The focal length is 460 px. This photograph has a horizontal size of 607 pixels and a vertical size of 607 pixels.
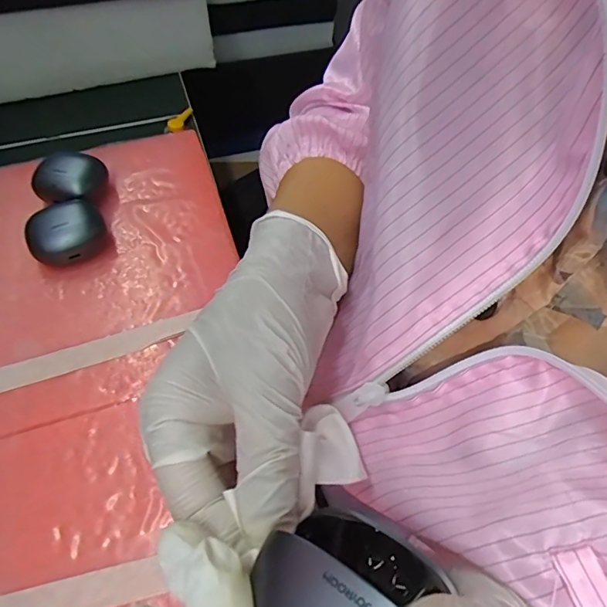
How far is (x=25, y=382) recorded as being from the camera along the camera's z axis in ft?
1.013

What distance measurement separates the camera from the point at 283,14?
3.914 ft

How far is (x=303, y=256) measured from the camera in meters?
0.207

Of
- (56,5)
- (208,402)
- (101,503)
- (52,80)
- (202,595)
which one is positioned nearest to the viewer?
(202,595)

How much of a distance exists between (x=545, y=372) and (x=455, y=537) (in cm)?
6.3

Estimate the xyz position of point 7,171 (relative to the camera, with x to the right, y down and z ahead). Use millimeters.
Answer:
(-264, -118, 413)

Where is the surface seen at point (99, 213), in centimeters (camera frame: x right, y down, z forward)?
(-16.5, -7.3, 37.5)

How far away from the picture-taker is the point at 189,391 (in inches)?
6.57

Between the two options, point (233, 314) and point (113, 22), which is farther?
point (113, 22)

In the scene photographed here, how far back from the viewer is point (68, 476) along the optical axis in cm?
27.6

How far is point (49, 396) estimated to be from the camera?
0.305 m

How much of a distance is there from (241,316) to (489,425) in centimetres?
9.9

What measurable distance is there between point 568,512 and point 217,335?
0.125 meters

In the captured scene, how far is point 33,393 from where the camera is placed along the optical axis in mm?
306

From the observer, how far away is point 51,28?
1.466ft

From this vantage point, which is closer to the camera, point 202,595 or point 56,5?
point 202,595

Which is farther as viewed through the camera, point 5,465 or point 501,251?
point 5,465

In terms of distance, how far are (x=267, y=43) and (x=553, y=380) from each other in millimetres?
1296

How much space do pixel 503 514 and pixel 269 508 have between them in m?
0.073

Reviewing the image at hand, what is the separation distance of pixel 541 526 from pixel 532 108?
14.2 centimetres

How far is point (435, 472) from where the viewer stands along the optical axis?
0.171 metres

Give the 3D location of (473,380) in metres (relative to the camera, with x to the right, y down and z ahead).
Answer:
(0.065, 0.029, 0.177)

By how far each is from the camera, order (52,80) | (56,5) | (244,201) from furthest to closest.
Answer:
(244,201)
(52,80)
(56,5)
